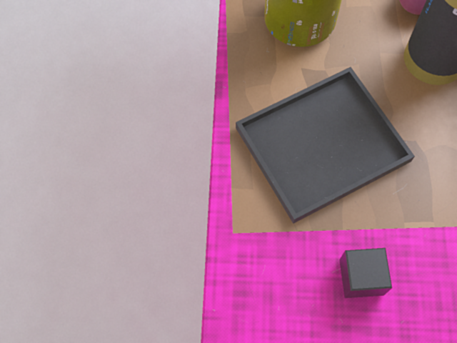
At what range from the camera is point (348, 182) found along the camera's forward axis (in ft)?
1.629

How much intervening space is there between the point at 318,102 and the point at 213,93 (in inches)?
32.46

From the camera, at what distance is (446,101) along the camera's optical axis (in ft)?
1.730

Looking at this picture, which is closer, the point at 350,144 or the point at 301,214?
the point at 301,214

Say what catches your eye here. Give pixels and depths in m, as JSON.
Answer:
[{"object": "tray", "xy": [323, 143], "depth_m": 0.510}]

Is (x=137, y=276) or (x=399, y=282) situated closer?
(x=399, y=282)

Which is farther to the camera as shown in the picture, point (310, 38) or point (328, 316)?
point (310, 38)

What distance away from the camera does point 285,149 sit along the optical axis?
0.509m

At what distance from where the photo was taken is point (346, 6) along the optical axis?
1.862ft

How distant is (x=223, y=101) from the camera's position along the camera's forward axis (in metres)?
0.531

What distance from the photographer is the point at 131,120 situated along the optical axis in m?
1.313

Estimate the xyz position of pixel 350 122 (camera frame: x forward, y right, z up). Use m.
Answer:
(0.518, 0.104, 0.042)

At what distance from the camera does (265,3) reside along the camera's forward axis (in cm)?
53.4

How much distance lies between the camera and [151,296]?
116.6 centimetres

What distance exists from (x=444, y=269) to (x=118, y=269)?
32.26 inches

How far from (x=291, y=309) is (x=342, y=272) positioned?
0.048 m

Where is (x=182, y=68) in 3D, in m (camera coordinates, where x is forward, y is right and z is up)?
(1.361, -0.103, 0.231)

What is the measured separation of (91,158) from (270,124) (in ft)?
2.718
